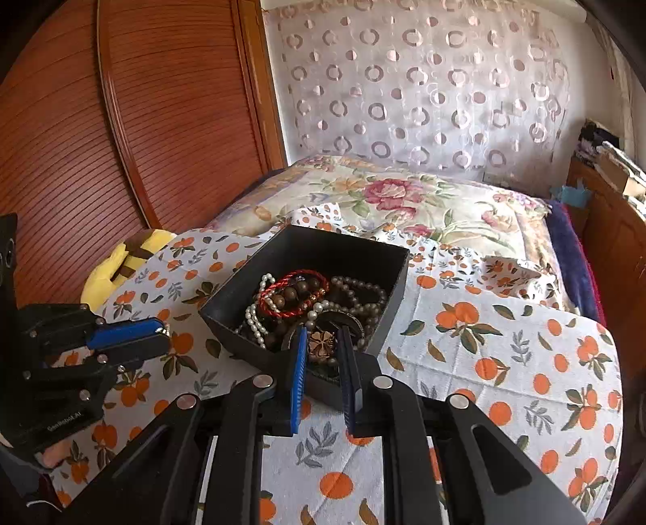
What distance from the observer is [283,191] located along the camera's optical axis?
101.5 cm

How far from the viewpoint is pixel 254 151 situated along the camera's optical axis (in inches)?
45.38

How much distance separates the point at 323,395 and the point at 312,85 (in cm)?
220.2

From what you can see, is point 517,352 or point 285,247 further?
point 285,247

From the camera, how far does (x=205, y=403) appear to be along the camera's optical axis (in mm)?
71

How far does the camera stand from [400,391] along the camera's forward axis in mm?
72

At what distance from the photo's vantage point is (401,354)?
0.615 feet

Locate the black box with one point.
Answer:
(226, 323)

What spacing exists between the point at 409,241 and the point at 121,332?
732mm

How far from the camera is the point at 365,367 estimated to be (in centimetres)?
8.9

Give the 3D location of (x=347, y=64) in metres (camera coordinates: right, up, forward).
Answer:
(0.196, 1.591, 1.406)

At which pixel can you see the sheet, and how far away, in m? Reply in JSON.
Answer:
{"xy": [505, 364], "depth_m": 0.158}

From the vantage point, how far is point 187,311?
25.4 centimetres

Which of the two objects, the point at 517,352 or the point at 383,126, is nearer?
the point at 517,352

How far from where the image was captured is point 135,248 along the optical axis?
0.490m

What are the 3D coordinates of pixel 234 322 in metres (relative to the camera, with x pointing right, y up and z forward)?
(-0.079, -0.045, 0.211)

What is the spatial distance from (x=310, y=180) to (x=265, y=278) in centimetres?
98.0

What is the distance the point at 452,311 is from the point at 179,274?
1.114ft
